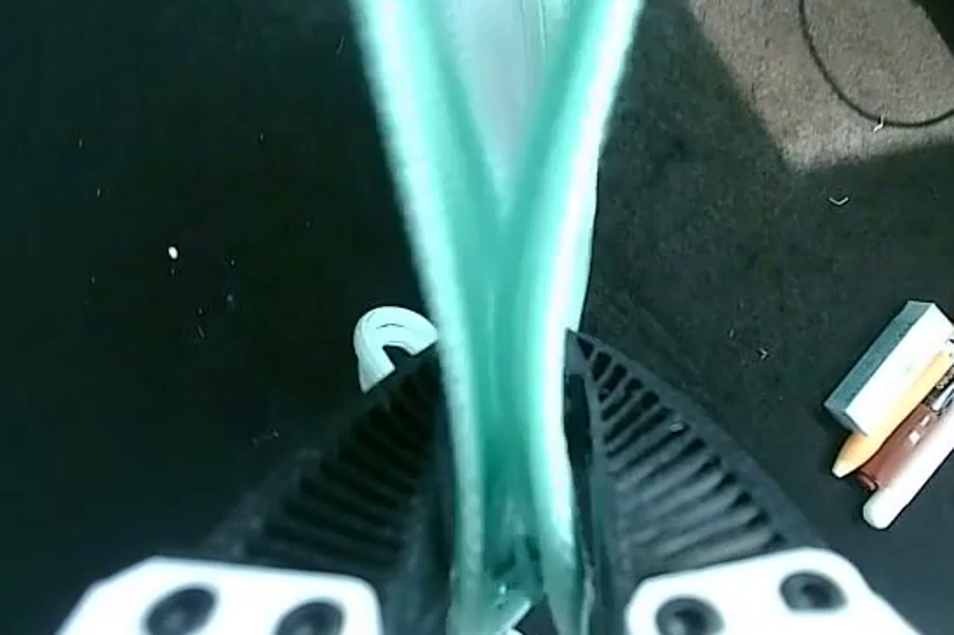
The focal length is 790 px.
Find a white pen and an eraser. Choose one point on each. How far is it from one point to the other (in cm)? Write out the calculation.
White pen: pixel (892, 498), depth ≈ 34.2 cm
Eraser: pixel (918, 331), depth ≈ 35.1 cm
Offset across the image ≈ 7.2 cm
Depth offset = 35.1 − 34.2 = 0.9 cm
Distance = √(offset across the image² + depth offset²) = √(7.2² + 0.9²) = 7.3 cm
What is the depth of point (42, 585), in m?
0.26
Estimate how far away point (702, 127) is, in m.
0.34
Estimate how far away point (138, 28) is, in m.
0.28
